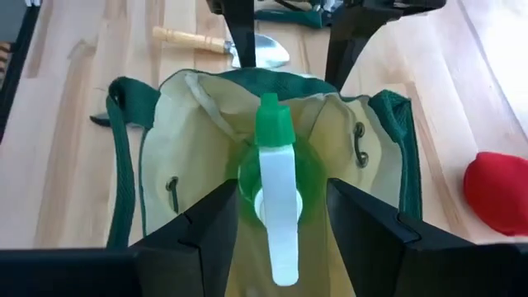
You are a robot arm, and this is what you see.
1. fingers to the silver blade at [272, 54] how far
Measure in millimeters.
261 mm
